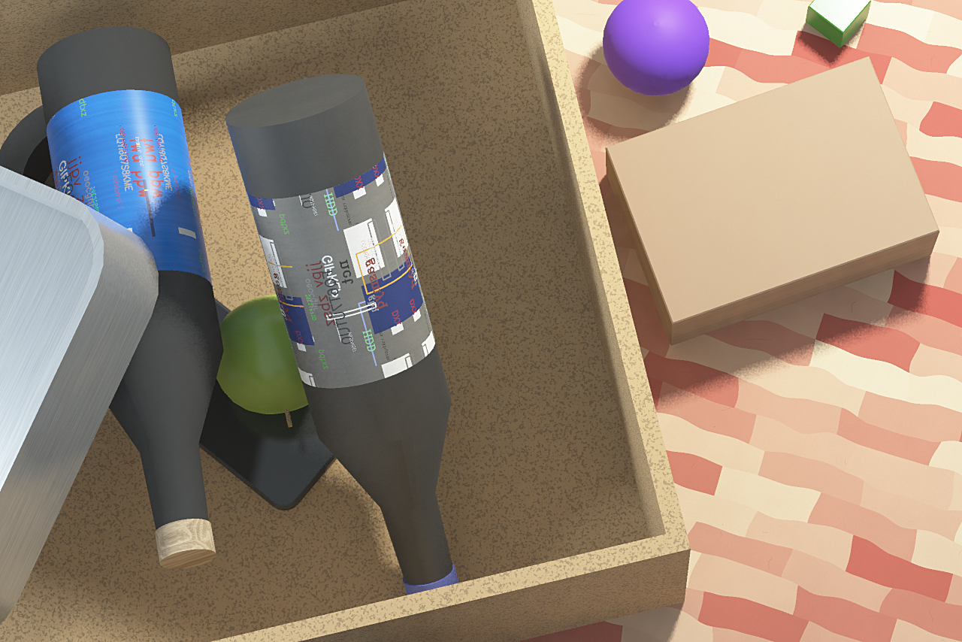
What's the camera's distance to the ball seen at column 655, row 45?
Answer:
1.67 metres or so.
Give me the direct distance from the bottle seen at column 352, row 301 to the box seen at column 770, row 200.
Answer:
Straight line: 0.27 metres.
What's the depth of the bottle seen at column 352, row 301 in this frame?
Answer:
Somewhere near 1.54 metres.
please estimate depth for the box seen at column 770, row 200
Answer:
The box seen at column 770, row 200 sits about 1.65 metres away.
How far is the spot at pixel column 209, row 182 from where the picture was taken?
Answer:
Depth: 1.72 metres.
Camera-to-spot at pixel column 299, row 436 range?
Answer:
Around 1.67 metres.
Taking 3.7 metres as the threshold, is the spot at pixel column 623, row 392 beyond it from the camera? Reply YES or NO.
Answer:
NO
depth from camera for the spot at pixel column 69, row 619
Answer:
1.66 metres.
